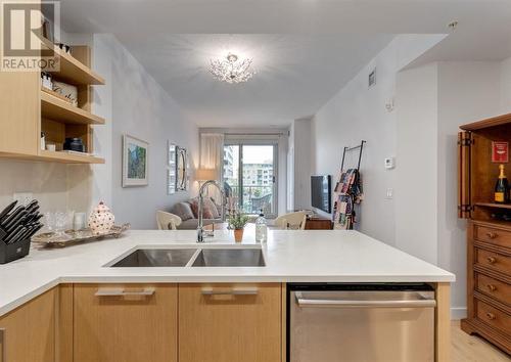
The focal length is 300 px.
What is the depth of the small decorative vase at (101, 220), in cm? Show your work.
Endpoints: (101, 201), (101, 234)
True size: about 21.9 cm
Size in the image = 234 - 201 = 33 px
Distance from the camera = focal length * true size / size in the image = 300 * 21.9 / 33 = 199.1 cm
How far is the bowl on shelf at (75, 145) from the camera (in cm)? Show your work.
Endpoints: (63, 145), (84, 145)
True size: about 13.6 cm
Size in the image = 84 - 63 = 21 px
Distance from the camera = focal length * true size / size in the image = 300 * 13.6 / 21 = 194.3 cm
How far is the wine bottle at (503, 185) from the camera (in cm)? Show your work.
Endpoints: (502, 163), (498, 203)
True size: about 33.0 cm
Size in the image = sqrt((502 - 498)^2 + (203 - 163)^2) = 40 px
Distance from the camera = focal length * true size / size in the image = 300 * 33.0 / 40 = 247.5 cm
